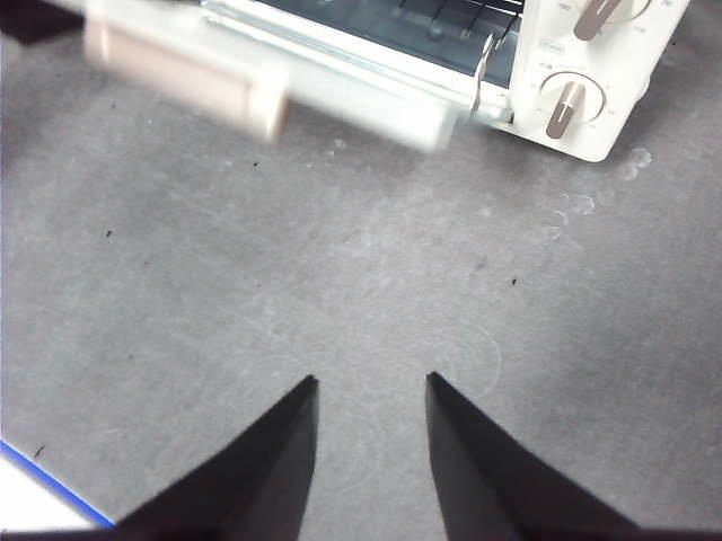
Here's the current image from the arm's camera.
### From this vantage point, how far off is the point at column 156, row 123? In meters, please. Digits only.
0.429

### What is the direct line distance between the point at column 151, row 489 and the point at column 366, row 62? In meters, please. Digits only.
0.328

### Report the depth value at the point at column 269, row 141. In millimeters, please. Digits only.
409

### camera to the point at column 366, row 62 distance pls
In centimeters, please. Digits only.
38.4

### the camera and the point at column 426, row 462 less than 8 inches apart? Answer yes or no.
No

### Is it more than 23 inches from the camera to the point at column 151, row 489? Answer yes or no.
No

